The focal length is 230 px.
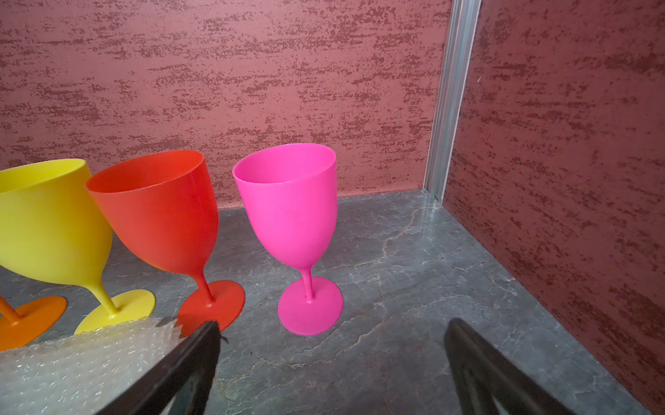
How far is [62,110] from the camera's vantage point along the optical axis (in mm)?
385

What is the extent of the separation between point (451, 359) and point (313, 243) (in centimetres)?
12.1

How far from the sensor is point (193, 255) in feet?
0.68

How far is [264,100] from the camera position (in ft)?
1.36

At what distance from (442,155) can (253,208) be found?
1.416 feet

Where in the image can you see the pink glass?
(291, 215)

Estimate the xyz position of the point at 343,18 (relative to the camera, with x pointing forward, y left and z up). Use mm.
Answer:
(375, -24, 279)

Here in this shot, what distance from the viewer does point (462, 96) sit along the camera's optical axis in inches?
16.79

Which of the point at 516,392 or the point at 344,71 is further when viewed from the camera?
the point at 344,71

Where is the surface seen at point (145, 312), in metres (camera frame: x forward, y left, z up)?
(0.273, 0.215, -0.119)

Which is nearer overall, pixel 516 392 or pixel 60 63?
pixel 516 392

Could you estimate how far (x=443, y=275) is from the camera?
299 millimetres

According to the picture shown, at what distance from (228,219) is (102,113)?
264 mm

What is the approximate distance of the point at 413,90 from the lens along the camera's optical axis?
0.44 metres

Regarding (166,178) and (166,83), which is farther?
(166,83)

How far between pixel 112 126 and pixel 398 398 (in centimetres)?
55.7

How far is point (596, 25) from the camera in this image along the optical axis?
0.745ft

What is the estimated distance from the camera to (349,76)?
41.5 centimetres
